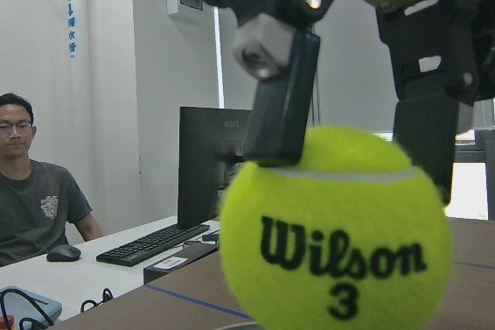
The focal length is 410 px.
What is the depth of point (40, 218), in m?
1.596
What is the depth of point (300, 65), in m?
0.115
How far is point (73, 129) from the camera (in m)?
2.498
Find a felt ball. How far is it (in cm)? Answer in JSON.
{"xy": [335, 240], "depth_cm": 10.9}
